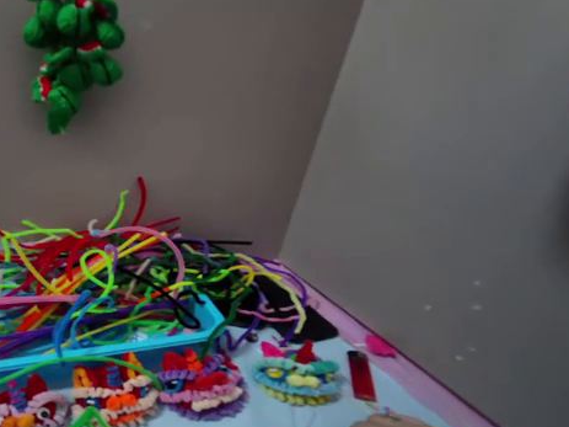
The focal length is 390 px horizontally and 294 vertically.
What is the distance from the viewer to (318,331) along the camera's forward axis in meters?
0.555

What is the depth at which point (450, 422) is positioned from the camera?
1.471 feet

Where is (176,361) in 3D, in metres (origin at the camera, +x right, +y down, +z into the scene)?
(-0.100, 0.201, 0.370)

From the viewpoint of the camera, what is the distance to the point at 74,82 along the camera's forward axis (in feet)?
1.189

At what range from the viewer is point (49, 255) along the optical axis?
412mm

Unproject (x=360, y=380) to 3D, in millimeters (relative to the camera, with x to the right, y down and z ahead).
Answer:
(89, 254, 475)

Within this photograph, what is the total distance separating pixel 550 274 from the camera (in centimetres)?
42.3

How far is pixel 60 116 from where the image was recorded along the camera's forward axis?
364mm

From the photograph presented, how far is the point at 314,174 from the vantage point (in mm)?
646

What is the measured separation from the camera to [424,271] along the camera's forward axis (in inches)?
20.06

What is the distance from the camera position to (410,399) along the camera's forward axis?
46.5 cm

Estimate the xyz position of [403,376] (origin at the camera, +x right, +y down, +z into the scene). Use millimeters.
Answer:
(136, 253, 500)
